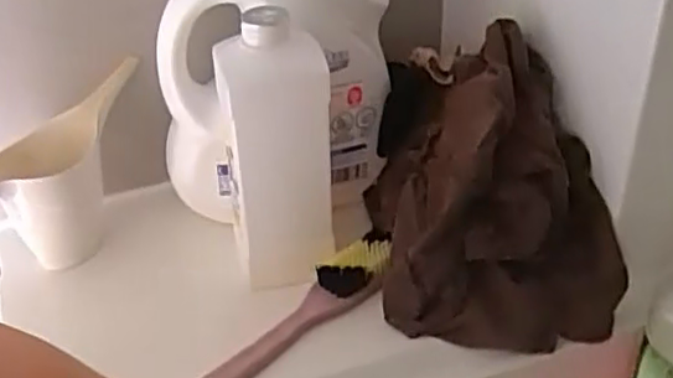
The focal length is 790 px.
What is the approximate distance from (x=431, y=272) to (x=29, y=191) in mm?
326

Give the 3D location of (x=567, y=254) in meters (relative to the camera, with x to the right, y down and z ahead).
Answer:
(0.175, 0.049, 0.617)

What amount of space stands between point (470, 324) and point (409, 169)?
0.436 ft

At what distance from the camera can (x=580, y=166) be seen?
62.3 cm

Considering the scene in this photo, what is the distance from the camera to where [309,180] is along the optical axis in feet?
2.044

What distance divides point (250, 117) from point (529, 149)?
0.714ft

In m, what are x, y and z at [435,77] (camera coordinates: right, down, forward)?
(0.090, -0.101, 0.718)

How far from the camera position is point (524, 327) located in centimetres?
61.8

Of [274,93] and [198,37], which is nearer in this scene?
[274,93]

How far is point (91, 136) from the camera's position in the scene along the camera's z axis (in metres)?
0.646

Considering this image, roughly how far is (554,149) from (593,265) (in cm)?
9.3

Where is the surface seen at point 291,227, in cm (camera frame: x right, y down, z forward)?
(-3.7, 3.1, 64.4)

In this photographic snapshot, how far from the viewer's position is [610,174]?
2.071 ft

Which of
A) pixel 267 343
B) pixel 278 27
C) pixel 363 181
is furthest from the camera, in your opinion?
pixel 363 181

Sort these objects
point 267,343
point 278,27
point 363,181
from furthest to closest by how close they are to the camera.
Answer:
point 363,181, point 267,343, point 278,27

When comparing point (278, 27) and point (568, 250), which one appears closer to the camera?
point (278, 27)

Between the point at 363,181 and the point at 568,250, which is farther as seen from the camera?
the point at 363,181

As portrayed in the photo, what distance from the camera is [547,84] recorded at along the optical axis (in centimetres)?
60.8

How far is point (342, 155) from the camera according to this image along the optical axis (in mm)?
695

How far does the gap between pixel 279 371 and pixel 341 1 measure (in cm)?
28.7

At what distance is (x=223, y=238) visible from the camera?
0.713m

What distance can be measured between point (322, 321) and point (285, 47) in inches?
8.59

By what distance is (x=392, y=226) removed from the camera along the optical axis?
0.660 m
